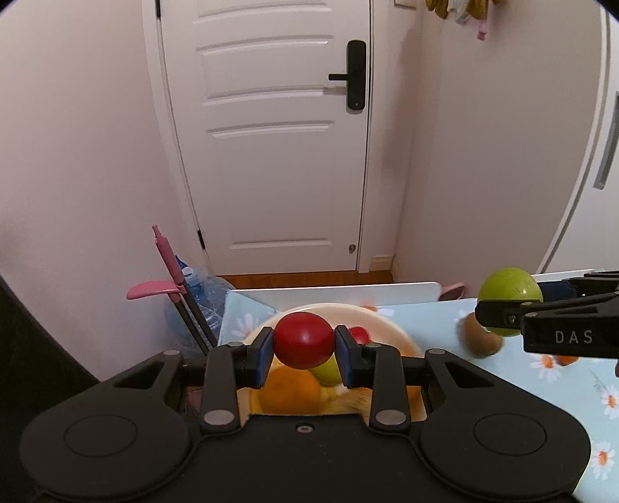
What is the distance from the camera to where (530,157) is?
450mm

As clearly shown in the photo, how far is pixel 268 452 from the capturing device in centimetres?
4.8

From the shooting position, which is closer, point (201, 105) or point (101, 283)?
point (101, 283)

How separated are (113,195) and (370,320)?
0.820m

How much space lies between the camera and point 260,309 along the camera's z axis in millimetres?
346

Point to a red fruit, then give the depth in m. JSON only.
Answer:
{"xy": [304, 341], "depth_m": 0.132}

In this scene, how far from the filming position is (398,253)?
4.635 ft

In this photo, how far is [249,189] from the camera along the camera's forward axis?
3.988ft

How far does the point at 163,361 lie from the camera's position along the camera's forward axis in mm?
85

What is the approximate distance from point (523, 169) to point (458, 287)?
378mm

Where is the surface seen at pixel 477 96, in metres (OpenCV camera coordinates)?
(0.443, -0.416, 0.593)

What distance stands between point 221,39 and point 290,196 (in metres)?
0.724

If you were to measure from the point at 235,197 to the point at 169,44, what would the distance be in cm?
73.5

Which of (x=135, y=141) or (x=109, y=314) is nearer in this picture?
(x=109, y=314)

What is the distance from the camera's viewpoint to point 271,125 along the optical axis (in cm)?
104.8

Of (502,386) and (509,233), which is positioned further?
(509,233)

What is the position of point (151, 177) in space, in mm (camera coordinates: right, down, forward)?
(-599, -289, 967)

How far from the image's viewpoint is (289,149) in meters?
1.115
